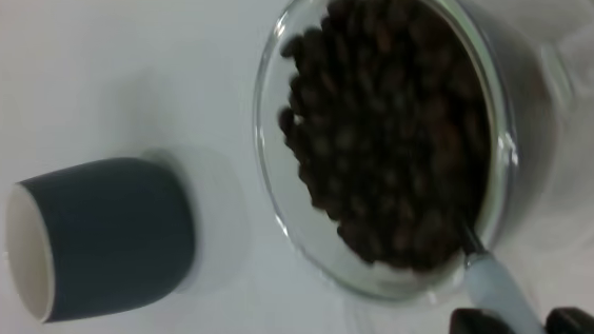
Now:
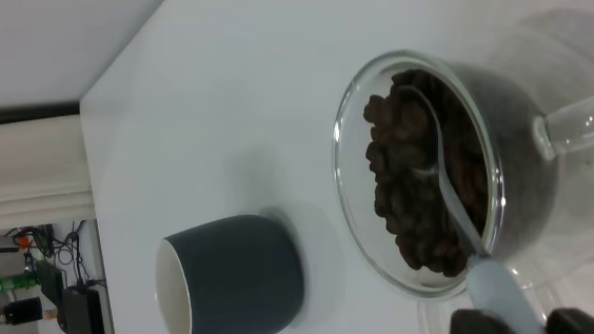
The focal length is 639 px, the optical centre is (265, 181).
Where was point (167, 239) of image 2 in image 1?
[23, 184]
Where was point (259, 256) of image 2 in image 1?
[143, 210]
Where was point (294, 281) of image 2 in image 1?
[184, 241]
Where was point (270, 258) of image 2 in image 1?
[156, 213]
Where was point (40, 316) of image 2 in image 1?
out of view
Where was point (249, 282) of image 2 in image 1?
[129, 243]
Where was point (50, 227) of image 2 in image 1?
out of view
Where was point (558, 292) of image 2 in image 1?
[534, 284]
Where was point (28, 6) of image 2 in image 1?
out of view
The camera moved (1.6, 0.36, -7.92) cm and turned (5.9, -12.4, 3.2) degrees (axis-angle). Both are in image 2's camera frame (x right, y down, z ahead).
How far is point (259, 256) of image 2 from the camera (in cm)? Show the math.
Same point in image 1: (143, 210)
Lens distortion: small
Corrected for the turn = (143, 210) rotated by (-5.9, 12.4, -3.2) degrees = (286, 279)
Shift in x = 286 - 259 = 27 px
Pixels from centre = 286 - 265 = 21 px
Depth = (focal length * move right - pixels from centre * move ahead) / shift = (639 * 1.6 - 21 * (-7.92)) / 27 = (1022.4 - (-166.32)) / 27 = 1188.72 / 27 = 44.0 cm
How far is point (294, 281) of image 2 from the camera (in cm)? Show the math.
Same point in image 1: (184, 241)
Lens distortion: small
Corrected for the turn = (184, 241) rotated by (-5.9, 12.4, -3.2) degrees = (328, 309)
Shift in x = 328 - 294 = 34 px
Pixels from centre = 328 - 265 = 63 px
Depth = (focal length * move right - pixels from centre * move ahead) / shift = (639 * 1.6 - 63 * (-7.92)) / 34 = (1022.4 - (-498.96)) / 34 = 1521.36 / 34 = 44.7 cm
